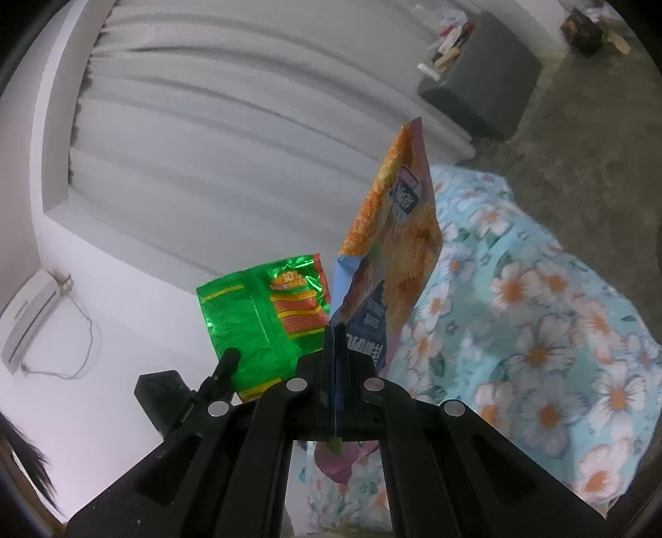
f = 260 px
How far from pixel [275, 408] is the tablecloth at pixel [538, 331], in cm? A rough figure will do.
About 21 centimeters, straight-line.
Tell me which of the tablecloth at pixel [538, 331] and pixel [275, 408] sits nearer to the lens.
Pixel [275, 408], by the look of it.
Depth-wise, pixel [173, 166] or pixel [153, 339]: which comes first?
Pixel [173, 166] is nearer the lens.
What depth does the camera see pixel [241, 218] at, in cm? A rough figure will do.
Estimated at 130 centimeters.
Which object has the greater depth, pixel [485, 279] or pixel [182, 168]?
Pixel [182, 168], it's more distant.
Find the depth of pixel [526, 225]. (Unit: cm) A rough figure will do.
That's 23 centimeters.
